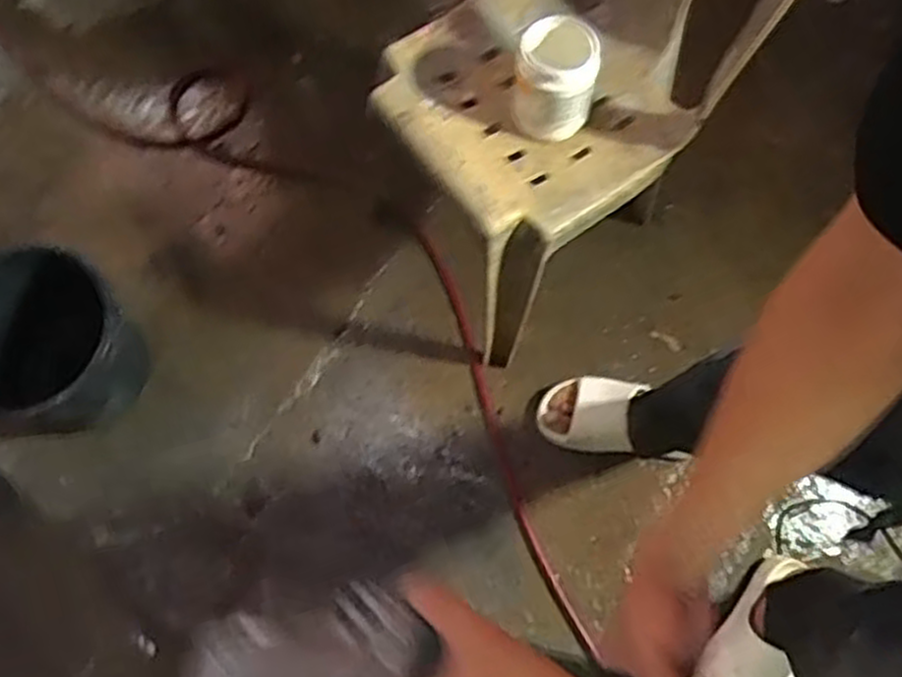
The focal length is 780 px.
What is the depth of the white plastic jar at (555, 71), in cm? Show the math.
Endpoints: (555, 14), (555, 142)
True size: about 16.5 cm
Size in the image = 142 - 14 = 128 px
Depth = focal length * true size / size in the image = 780 * 16.5 / 128 = 100.5 cm
